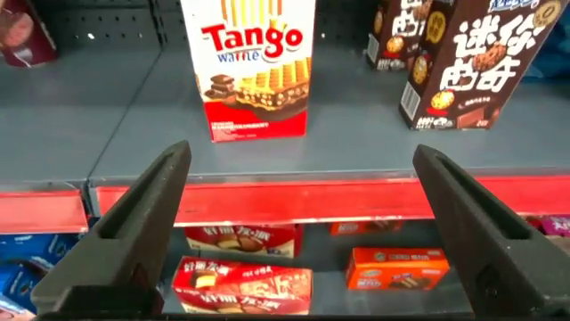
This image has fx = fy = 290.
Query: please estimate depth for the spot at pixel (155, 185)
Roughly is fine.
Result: approx. 94 mm
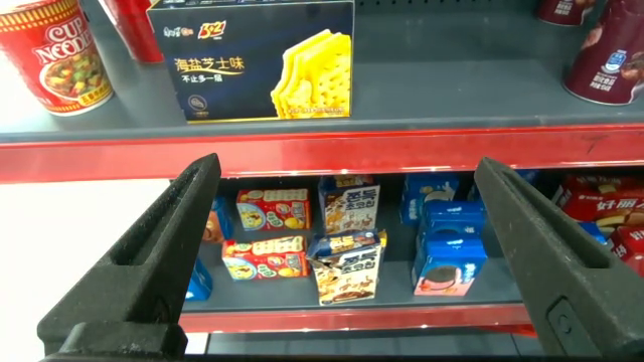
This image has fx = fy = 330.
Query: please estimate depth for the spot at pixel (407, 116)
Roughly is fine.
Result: approx. 316 mm
